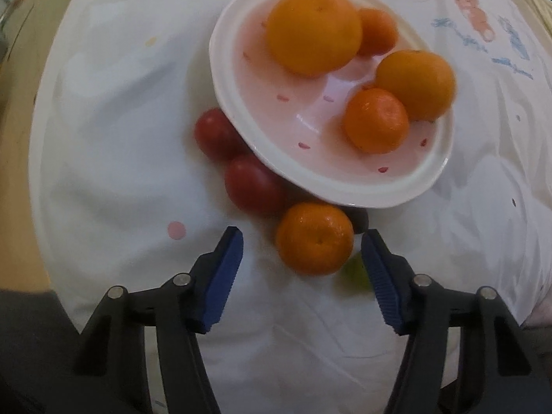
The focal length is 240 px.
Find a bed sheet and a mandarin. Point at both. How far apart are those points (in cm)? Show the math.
Bed sheet: at (123, 115), depth: about 11.2 cm
Mandarin: at (314, 238), depth: about 11.8 cm
Gap in the image plane: about 13.0 cm
Depth gap = 11.8 - 11.2 = 0.6 cm
Distance = sqrt(gap in the image plane^2 + depth gap^2) = sqrt(13.0^2 + 0.6^2) = 13.0 cm
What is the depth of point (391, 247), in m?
0.154
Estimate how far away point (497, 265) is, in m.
0.167
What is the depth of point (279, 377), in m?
0.111
